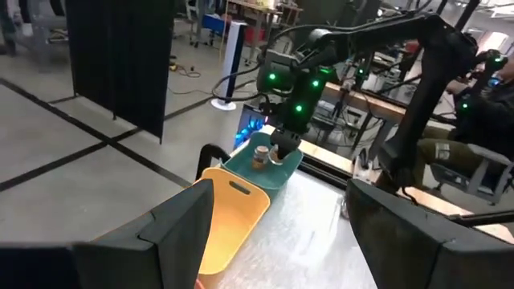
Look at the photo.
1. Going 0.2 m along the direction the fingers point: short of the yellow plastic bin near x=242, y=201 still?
Yes.
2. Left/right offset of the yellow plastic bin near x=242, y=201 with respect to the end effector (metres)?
Estimate: 0.044 m to the left.
